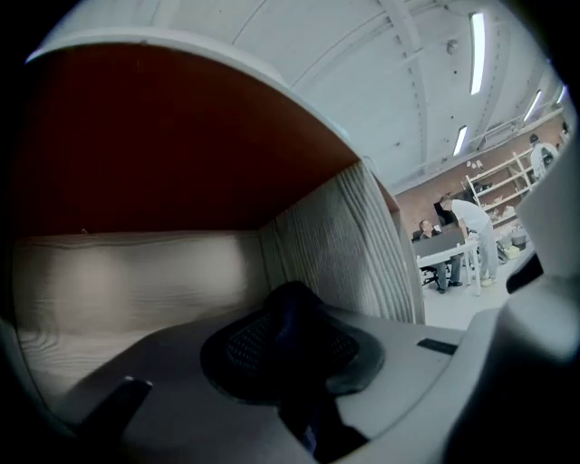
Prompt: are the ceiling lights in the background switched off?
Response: no, they're lit up.

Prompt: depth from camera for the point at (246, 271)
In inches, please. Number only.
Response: 5.6

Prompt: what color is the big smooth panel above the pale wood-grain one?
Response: it's a dark reddish brown.

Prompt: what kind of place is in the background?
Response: an indoor room with people and shelves

